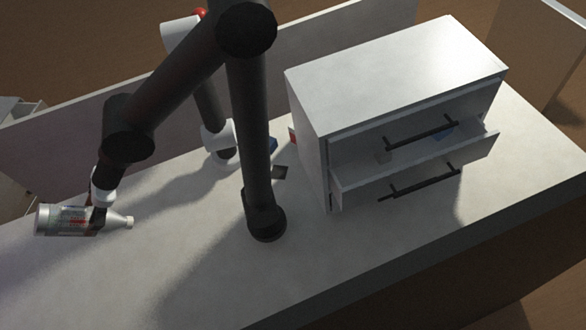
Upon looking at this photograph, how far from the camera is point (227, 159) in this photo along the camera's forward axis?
1.09m

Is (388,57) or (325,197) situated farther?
(325,197)

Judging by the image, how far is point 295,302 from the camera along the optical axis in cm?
87.1

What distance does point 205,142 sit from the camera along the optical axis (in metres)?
1.01

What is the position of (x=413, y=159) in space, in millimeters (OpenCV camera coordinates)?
(301, -14, 907)

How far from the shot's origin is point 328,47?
146.1 cm

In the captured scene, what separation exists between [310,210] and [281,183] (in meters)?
0.13

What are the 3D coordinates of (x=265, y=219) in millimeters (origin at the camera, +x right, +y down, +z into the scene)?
(-65, 132, 871)

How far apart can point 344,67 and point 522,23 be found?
1.67m

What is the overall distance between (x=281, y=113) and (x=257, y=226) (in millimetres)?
855

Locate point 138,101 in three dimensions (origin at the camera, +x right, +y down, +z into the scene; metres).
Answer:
(-0.235, -0.096, 0.552)

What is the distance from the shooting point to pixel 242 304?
0.88 metres

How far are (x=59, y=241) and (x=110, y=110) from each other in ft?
2.18

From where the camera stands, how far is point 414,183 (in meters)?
0.86

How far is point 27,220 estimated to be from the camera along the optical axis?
1.10 meters

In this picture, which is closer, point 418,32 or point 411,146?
point 418,32

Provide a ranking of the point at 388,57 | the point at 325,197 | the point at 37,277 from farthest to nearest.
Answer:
1. the point at 37,277
2. the point at 325,197
3. the point at 388,57

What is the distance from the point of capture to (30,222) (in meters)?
1.09

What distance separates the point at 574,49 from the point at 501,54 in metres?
0.46

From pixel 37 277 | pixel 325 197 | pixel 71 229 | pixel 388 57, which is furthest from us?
pixel 37 277

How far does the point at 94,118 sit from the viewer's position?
4.251ft

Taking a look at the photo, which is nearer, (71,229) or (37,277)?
(71,229)

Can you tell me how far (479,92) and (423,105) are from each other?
12.8 cm
